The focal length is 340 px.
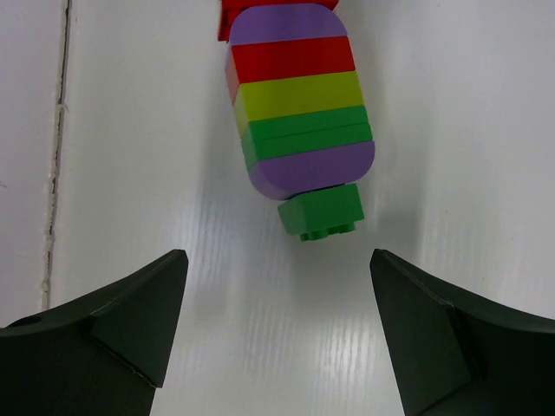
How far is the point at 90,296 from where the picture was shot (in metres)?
0.095

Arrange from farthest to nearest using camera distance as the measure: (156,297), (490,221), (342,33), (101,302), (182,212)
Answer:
(182,212), (490,221), (342,33), (156,297), (101,302)

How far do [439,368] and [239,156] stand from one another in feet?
0.560

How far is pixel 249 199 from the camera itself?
22.3 centimetres

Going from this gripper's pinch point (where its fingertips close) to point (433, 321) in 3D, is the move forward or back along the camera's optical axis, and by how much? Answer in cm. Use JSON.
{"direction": "back", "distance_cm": 5.8}

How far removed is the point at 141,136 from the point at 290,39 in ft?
0.409

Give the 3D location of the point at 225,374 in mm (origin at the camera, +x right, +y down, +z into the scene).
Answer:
(-39, 110, 228)

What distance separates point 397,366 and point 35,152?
0.270 m

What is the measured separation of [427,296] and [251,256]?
0.143 m

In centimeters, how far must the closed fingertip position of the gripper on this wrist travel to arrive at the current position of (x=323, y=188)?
4.7

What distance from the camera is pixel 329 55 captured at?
17.3 cm

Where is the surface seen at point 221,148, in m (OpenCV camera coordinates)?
(-0.041, -0.042, 0.225)

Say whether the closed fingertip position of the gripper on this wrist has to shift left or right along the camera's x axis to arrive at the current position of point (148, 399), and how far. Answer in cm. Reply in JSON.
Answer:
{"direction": "left", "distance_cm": 4.1}

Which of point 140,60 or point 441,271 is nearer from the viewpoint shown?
point 441,271

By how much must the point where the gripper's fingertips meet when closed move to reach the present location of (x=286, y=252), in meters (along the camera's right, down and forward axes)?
(0.005, 0.004, 0.071)

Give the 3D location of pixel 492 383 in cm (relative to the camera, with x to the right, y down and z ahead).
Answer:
(4.1, 3.4, 6.6)

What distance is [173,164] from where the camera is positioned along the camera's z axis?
23.1 cm

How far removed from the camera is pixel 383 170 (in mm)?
208

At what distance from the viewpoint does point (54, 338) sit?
64 mm

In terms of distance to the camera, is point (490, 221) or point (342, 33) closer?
point (342, 33)

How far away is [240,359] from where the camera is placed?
8.92 inches

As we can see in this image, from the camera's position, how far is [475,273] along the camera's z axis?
0.201m

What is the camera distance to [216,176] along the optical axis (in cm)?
22.6

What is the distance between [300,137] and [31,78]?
0.213m

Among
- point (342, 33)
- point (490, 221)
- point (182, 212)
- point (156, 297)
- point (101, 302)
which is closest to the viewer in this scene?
point (101, 302)

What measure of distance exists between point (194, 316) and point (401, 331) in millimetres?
157

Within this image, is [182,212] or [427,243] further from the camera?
[182,212]
